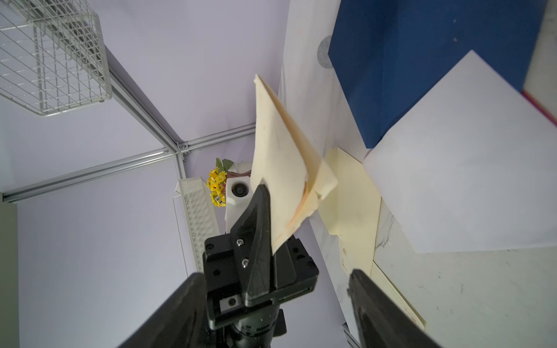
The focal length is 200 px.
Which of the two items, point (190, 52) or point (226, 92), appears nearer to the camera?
point (190, 52)

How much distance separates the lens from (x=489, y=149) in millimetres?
145

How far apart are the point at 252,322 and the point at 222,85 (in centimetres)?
52.3

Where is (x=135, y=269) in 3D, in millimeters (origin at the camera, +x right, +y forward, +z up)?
(-464, 648, -309)

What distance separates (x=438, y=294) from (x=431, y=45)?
25.0cm

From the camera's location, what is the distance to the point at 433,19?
0.507 feet

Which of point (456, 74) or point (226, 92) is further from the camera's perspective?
point (226, 92)

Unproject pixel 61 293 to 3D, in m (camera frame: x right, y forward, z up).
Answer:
(-0.676, 0.617, -0.365)

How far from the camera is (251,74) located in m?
0.54

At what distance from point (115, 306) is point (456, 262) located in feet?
2.86

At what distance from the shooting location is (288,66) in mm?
470

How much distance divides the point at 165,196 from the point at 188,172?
0.11m

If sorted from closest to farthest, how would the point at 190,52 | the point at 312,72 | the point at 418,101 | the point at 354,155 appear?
the point at 418,101
the point at 354,155
the point at 312,72
the point at 190,52

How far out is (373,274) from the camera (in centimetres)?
35.7

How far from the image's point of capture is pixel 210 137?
0.76 m

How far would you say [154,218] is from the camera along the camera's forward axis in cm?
68.9

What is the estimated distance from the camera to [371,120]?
0.23 m
